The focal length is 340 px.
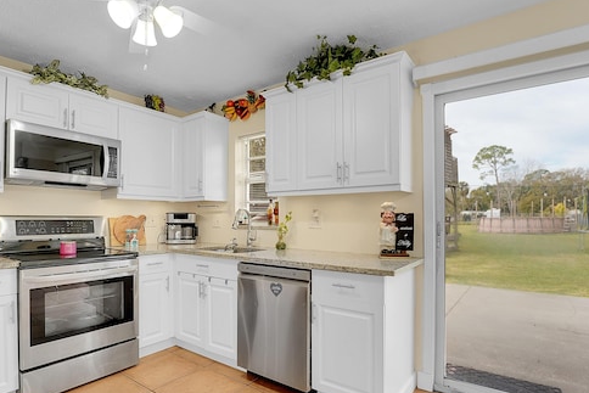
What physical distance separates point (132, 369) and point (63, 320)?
684 millimetres

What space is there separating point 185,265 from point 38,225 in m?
1.26

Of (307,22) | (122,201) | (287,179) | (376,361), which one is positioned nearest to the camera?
(376,361)

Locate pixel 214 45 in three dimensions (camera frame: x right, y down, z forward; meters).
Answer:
(-0.61, -1.13, 2.66)

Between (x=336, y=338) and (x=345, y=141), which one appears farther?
(x=345, y=141)

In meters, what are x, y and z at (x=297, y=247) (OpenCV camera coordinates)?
(0.02, 0.47, 3.14)

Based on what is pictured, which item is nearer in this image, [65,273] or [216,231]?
[65,273]

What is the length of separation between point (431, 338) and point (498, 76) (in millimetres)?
1839

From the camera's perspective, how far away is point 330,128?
2.66 metres

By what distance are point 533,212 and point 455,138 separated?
27.9 inches

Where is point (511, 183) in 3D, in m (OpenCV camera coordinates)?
(1.46, -0.08, 2.39)

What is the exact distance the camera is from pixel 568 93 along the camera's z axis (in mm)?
2205

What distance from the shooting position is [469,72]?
2425 mm

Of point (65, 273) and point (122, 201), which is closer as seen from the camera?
point (65, 273)

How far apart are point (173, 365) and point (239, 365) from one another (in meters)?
0.61

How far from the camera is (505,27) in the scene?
7.68ft

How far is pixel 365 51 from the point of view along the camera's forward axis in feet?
8.98

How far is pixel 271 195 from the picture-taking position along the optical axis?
2.99 meters

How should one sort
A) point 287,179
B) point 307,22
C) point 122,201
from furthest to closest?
point 122,201 → point 287,179 → point 307,22

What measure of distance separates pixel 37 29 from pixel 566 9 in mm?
3387

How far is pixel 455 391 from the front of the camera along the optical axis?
92.7 inches

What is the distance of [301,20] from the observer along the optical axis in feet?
7.73

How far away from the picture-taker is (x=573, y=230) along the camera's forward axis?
2142mm
